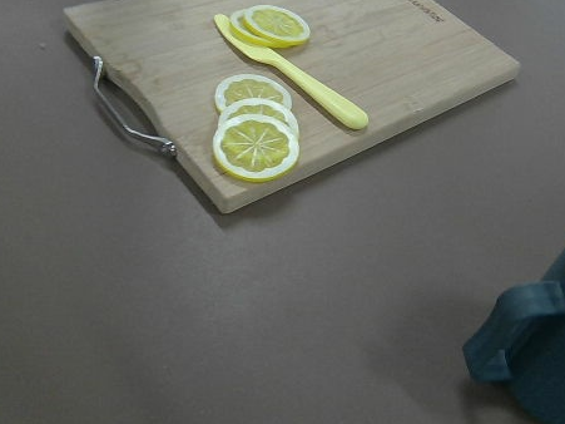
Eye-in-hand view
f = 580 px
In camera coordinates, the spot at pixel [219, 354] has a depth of 32 cm.
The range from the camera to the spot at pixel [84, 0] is 52 cm.
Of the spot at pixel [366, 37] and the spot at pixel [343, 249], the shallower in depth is the spot at pixel [343, 249].
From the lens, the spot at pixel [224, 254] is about 37 cm away.
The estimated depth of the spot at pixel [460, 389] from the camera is 32 cm.
